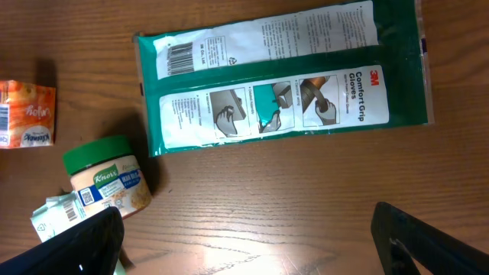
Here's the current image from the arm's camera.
Q1. How far to the side of the end effector does the jar at pixel column 108, row 180 lie? A rough figure will do. Spell it out.
A1. Thirteen centimetres to the left.

Q2. alignment move for the barcode at pixel column 179, row 58? A rough figure will do. Spell it out.
A2. Seven centimetres to the left / four centimetres up.

Q3. What's the distance from the claw tips to the packet at pixel column 243, row 81? A rough figure will do. Spell it out.
A3. Nineteen centimetres.

Q4. Along the approach direction, how far is the jar at pixel column 108, row 180 past the fingertips? A rough figure will do. Spell it out.
A4. Thirteen centimetres.

